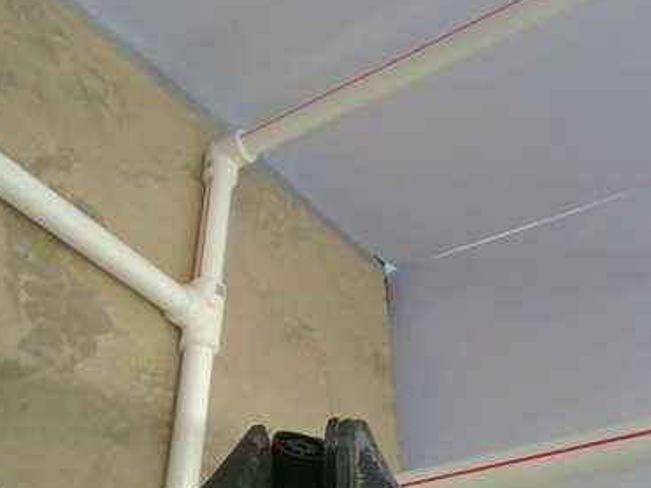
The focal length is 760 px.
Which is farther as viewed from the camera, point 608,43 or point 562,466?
point 608,43

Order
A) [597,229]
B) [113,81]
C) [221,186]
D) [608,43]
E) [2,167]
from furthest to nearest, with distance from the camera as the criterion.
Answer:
[597,229] → [608,43] → [221,186] → [113,81] → [2,167]

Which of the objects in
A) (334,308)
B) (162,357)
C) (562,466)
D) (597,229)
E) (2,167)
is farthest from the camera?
(597,229)

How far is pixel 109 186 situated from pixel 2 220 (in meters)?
0.118

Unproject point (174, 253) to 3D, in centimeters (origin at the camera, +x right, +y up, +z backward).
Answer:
(-13.3, -1.0, -67.7)

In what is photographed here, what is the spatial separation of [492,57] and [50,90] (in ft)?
1.435

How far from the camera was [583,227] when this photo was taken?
3.311 ft

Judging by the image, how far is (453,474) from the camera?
0.427m

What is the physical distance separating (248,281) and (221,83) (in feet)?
0.684

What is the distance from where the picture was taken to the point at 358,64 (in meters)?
0.790

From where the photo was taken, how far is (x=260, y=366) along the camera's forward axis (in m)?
0.737

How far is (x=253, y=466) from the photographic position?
0.114 meters

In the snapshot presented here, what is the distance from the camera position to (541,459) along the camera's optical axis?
402 millimetres

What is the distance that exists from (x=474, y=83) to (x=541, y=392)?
0.392 meters

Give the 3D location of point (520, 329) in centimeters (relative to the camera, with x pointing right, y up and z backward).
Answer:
(25.9, -11.4, -98.9)

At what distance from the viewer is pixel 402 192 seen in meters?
0.981

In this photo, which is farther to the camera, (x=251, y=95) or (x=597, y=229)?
(x=597, y=229)

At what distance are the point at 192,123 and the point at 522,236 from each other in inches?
19.99

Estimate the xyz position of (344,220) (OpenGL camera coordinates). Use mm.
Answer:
(27, 30, -1026)

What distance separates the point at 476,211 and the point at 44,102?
1.982 ft

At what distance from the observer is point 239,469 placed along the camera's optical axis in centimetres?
11.4

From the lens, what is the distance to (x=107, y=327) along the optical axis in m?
0.578

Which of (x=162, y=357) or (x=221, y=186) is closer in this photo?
(x=162, y=357)
